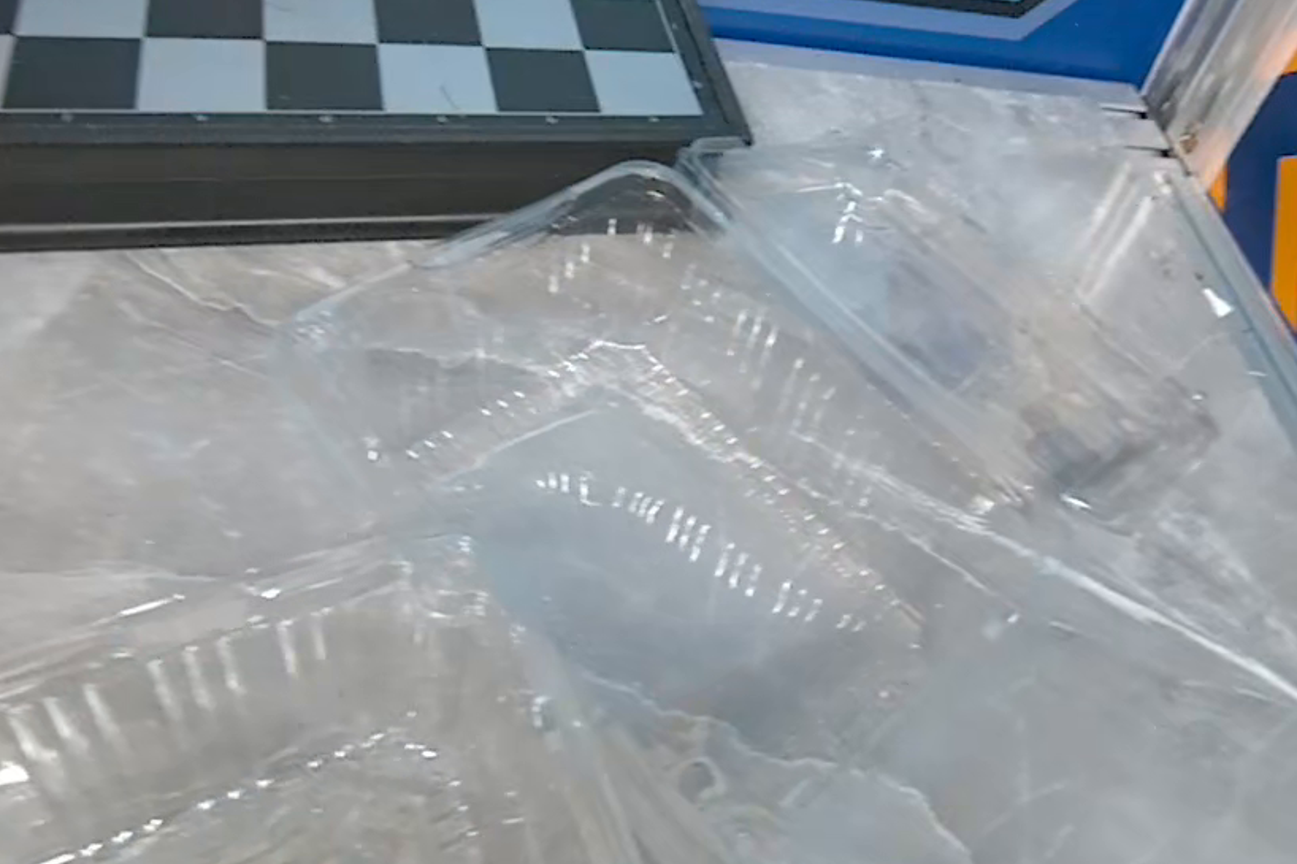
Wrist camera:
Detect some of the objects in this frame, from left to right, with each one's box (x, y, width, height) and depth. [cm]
clear plastic container: [287, 163, 710, 346]; 37.8 cm
clear plastic container: [436, 398, 495, 355]; 30.9 cm
clear plastic container: [687, 144, 526, 365]; 39.3 cm

